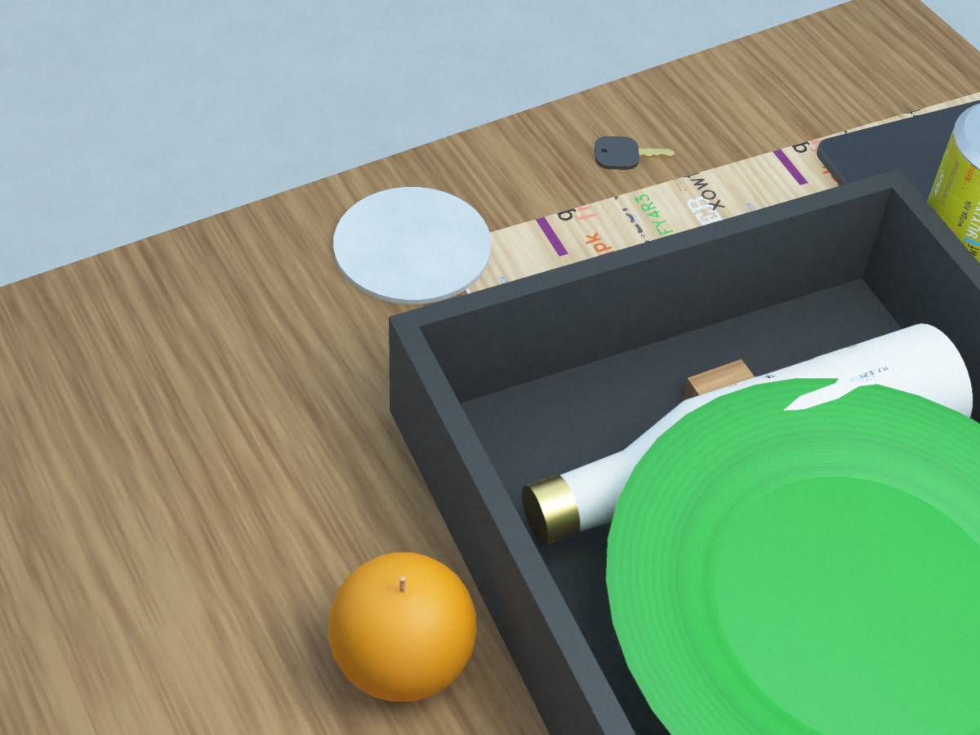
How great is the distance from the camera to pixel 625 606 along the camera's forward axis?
66.1cm

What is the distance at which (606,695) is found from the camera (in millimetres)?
622

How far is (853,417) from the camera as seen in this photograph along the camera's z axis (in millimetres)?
741

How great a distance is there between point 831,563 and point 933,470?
7.7 cm

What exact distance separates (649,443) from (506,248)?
0.197 meters

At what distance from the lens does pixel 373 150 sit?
2.074 m

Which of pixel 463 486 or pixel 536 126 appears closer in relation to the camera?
pixel 463 486

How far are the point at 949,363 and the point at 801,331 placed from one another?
0.106 metres

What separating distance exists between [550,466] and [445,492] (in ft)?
0.221

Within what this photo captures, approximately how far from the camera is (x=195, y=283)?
0.860 meters

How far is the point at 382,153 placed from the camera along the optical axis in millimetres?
2071

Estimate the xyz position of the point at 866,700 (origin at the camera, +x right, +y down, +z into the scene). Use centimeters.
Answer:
(16.3, 14.4, 65.7)

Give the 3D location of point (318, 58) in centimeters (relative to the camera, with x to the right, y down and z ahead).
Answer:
(-24.9, -44.7, 219.5)

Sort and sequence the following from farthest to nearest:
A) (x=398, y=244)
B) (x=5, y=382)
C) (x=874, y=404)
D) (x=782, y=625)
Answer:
1. (x=398, y=244)
2. (x=5, y=382)
3. (x=874, y=404)
4. (x=782, y=625)

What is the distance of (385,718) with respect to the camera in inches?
27.31

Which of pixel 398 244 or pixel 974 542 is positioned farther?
pixel 398 244

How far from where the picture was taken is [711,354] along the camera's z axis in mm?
838
